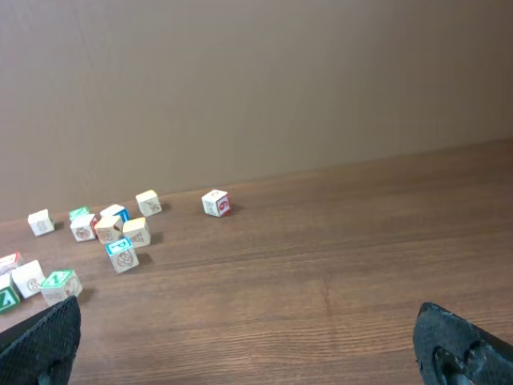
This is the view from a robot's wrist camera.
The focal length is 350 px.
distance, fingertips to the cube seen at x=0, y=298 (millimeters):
438
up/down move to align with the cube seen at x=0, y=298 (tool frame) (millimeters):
down: 213
